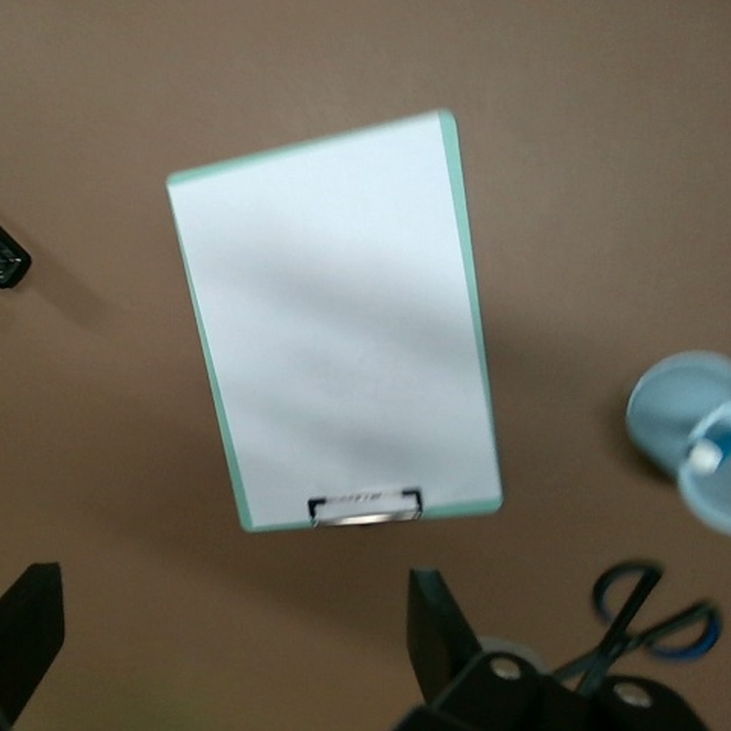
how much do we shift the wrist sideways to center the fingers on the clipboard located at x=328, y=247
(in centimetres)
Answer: From here, 5.1 centimetres right.
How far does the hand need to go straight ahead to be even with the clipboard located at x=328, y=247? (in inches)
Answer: Roughly 12.1 inches ahead of the tips.
